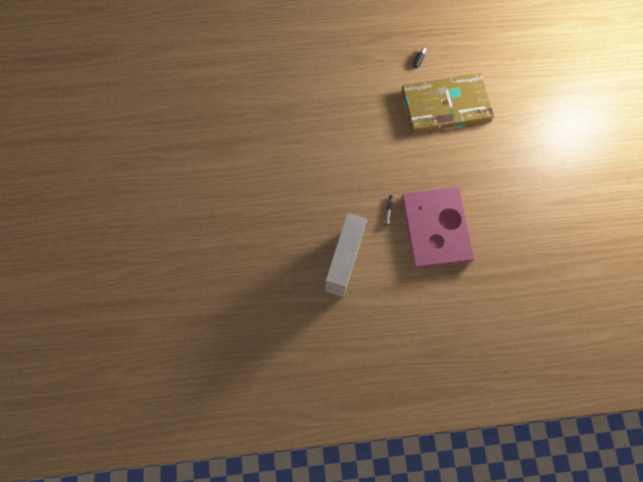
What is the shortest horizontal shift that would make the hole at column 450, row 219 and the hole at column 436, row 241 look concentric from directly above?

1.8 in

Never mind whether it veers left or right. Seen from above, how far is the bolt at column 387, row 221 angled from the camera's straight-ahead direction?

10 degrees

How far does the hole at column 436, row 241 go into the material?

0.3 in

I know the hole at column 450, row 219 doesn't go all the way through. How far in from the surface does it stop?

0.7 in

